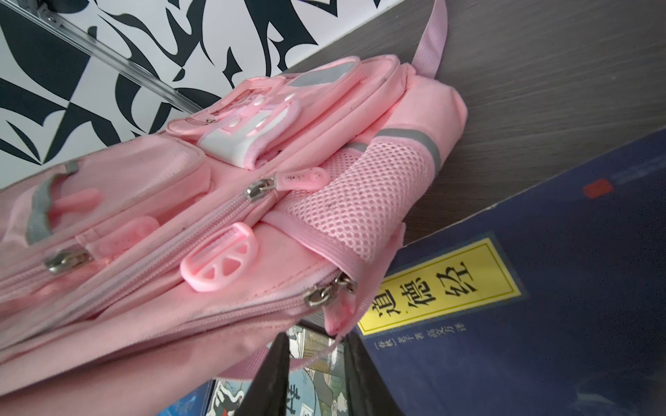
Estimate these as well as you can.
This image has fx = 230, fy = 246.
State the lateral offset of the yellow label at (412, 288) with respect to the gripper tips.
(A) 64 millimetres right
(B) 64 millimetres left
A

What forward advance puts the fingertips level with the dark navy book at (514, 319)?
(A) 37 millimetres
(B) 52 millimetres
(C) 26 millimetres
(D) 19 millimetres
A

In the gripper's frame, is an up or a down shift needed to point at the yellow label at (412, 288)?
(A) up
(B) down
B

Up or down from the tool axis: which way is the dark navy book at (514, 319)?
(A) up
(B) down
B

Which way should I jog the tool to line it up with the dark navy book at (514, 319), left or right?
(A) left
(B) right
B

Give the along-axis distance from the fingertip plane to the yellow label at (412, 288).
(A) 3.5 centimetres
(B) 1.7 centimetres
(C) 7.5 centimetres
C

